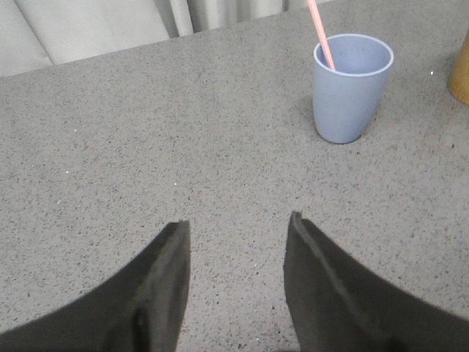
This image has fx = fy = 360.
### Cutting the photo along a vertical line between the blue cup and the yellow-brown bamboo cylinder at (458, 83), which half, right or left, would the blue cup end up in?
Left.

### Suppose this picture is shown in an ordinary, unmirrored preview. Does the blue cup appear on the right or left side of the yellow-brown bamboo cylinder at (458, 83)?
Left.

